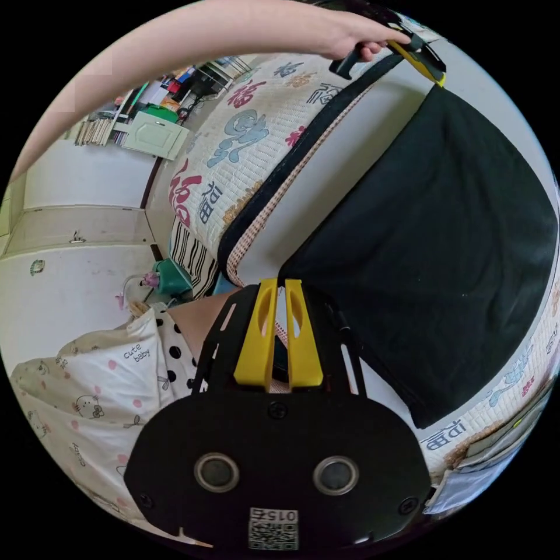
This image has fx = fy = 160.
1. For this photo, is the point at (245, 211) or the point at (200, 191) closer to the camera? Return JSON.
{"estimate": "point at (245, 211)"}
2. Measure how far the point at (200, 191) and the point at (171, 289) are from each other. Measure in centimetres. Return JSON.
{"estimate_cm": 157.8}
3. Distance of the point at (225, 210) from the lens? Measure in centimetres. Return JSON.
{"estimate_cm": 43.7}
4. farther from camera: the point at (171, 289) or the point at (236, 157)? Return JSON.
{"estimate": "point at (171, 289)"}
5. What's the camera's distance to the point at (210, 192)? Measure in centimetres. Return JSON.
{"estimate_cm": 46.9}
